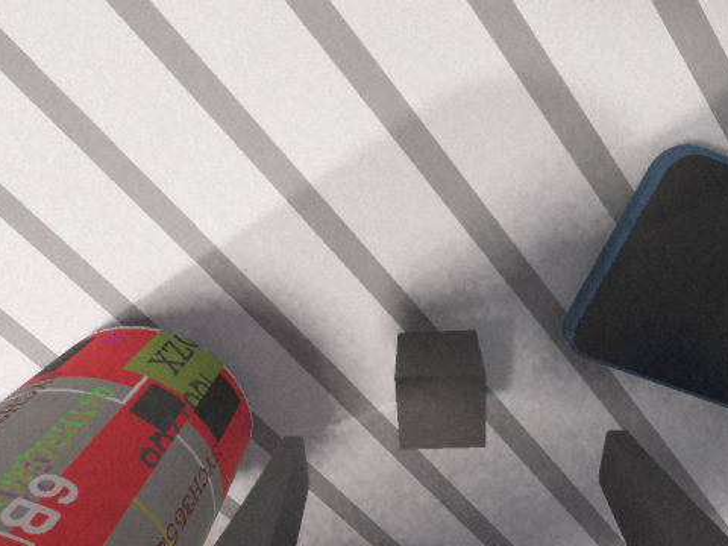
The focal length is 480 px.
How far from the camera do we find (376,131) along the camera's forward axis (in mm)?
146

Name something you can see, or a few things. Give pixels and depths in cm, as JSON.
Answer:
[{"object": "block", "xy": [440, 390], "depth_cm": 14.5}, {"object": "can", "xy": [96, 451], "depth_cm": 12.5}]

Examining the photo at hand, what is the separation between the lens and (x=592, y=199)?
146mm

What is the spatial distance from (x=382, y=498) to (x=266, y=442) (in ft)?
0.176

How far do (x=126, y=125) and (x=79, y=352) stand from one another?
73 millimetres

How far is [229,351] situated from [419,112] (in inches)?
4.20

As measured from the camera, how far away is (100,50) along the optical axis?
0.479ft

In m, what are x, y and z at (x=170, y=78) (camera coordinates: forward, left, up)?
(0.147, 0.056, 0.057)

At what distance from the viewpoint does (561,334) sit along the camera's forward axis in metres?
0.164

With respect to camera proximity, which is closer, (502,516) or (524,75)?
(524,75)

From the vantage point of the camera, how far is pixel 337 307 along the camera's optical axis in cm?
16.9

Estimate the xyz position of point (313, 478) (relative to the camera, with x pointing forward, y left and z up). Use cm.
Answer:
(20.0, 2.0, -8.4)

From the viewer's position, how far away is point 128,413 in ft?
0.455

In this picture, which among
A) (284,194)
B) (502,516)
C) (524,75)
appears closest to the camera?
(524,75)

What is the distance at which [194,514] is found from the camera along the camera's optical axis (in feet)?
0.456

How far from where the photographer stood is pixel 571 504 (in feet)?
0.631

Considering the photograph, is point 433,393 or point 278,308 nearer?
point 433,393

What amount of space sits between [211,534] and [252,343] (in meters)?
0.100
